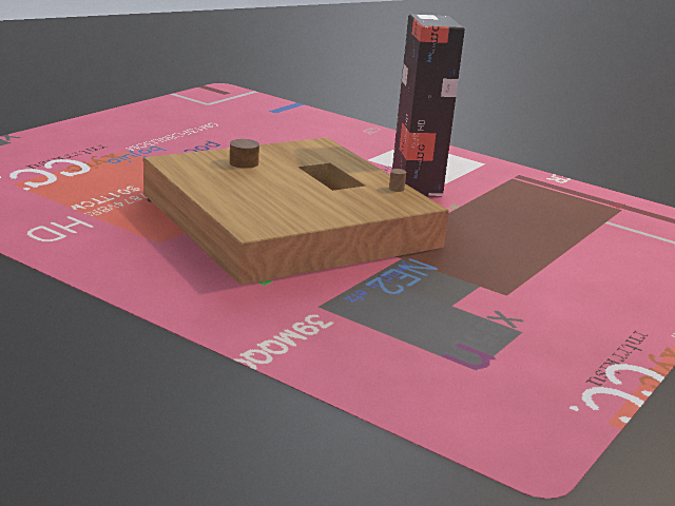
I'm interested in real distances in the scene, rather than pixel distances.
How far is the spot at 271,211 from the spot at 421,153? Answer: 12.4 centimetres
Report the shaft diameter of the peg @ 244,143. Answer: 1.7 centimetres
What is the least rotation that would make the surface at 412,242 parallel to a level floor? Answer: 90°
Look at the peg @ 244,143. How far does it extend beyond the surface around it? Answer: 1.2 centimetres
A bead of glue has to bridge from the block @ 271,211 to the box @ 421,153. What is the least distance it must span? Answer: 2.1 centimetres
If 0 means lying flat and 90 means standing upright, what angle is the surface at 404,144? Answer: 89°
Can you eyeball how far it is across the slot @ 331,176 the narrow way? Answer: 2.1 centimetres
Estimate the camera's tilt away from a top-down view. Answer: 66°
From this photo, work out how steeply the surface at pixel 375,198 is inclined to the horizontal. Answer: 0°
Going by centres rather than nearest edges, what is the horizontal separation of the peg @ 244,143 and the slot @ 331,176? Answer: 5.1 centimetres
